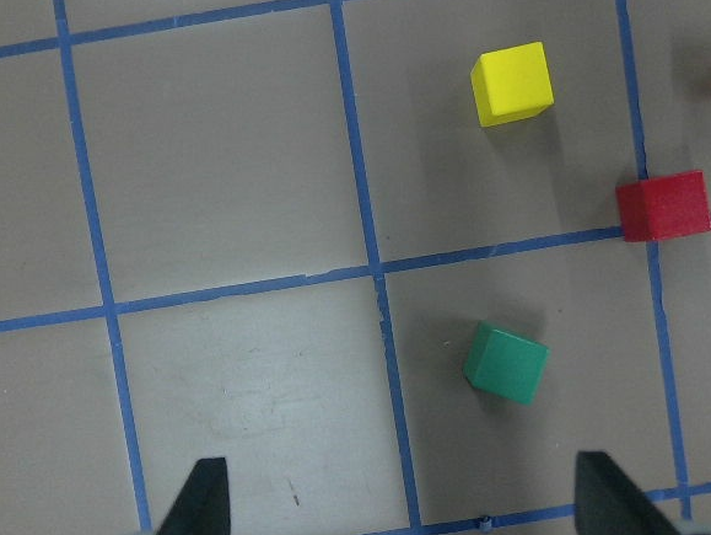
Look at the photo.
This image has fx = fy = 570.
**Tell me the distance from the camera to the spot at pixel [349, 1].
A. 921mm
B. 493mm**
B

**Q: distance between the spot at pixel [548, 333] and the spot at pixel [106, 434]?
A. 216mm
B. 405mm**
B

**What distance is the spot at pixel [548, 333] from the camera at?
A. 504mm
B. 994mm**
A

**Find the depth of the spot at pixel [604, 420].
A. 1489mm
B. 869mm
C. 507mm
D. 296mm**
C

